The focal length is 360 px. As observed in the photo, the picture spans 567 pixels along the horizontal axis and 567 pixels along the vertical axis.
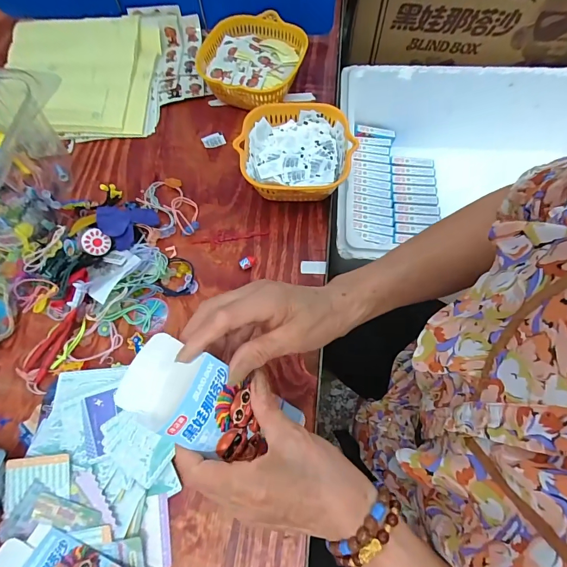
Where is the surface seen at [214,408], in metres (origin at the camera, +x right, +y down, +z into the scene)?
(-0.050, 0.090, 0.256)

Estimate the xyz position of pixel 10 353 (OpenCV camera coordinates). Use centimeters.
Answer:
(-32.0, 8.2, 41.6)

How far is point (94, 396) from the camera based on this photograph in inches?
14.95

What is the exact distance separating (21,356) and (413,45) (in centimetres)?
82.1

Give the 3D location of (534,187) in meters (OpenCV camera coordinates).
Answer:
(0.216, -0.083, 0.307)

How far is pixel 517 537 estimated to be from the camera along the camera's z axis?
7.33 inches

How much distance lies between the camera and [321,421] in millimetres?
964

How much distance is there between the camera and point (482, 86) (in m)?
0.690

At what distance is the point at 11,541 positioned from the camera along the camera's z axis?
0.327 meters

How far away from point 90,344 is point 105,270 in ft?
0.299

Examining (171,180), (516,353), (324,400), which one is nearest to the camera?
(516,353)

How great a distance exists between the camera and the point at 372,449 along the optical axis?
408 mm

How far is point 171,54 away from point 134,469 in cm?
61.0

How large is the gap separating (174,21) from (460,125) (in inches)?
23.73

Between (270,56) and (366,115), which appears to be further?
(366,115)

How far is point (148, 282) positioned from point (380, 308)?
0.280m

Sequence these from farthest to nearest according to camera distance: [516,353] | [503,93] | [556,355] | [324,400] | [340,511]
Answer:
[324,400] → [503,93] → [340,511] → [516,353] → [556,355]

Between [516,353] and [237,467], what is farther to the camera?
[237,467]

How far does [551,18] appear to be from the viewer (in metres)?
0.621

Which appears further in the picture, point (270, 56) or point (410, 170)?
point (410, 170)

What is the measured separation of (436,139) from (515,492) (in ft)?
2.624

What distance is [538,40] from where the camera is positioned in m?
0.654

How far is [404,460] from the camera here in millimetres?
270
